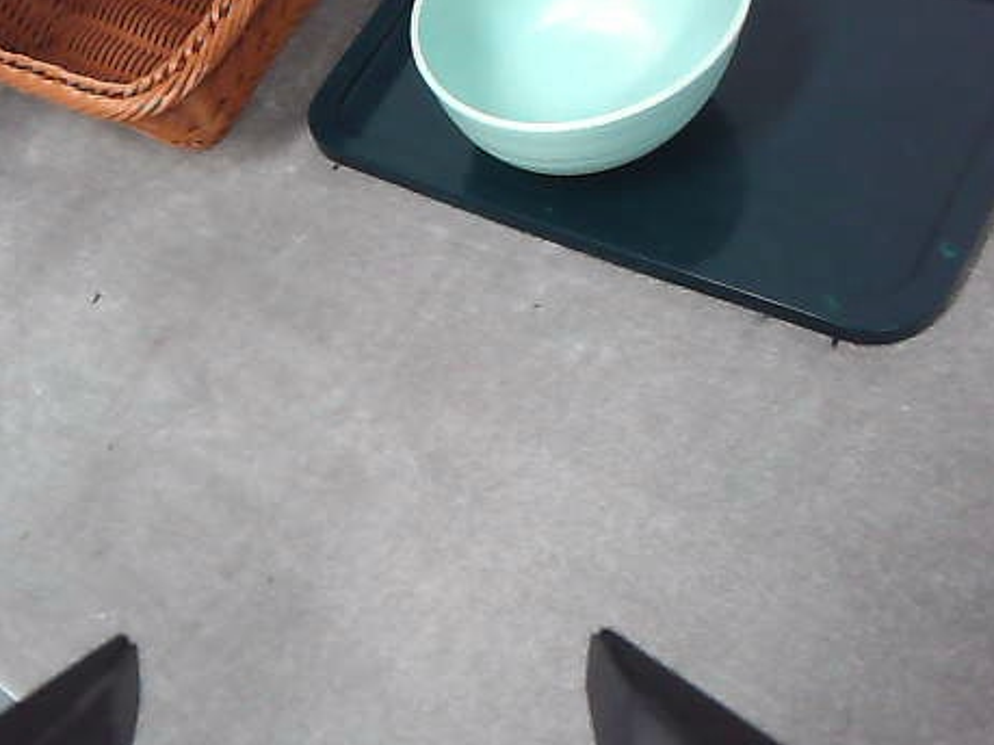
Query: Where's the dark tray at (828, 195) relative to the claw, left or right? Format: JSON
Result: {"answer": "right"}
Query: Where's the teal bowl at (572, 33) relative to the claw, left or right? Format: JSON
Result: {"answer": "right"}
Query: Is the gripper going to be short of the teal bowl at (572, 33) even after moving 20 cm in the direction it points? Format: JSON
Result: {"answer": true}
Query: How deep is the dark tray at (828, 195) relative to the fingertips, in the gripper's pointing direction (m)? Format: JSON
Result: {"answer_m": 0.253}
